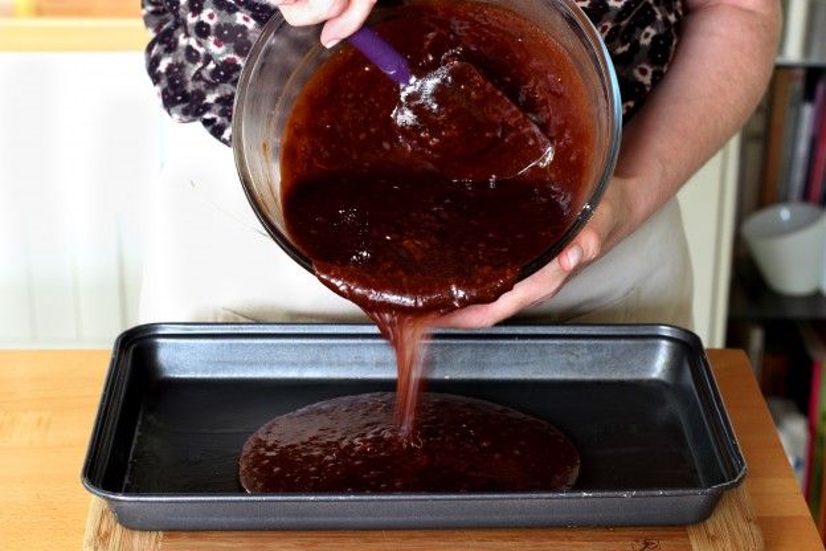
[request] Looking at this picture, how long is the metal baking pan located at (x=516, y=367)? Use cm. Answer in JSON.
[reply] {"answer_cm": 38.9}
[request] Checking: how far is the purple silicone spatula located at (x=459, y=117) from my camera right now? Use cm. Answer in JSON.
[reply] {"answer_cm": 117.4}
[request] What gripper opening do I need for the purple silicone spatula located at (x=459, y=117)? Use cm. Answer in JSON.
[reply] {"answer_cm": 5.8}
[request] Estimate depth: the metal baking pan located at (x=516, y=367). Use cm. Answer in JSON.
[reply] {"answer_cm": 129.5}
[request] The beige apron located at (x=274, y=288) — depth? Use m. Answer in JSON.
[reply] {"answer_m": 1.369}
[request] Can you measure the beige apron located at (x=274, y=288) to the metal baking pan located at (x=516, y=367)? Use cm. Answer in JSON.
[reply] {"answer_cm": 18.3}
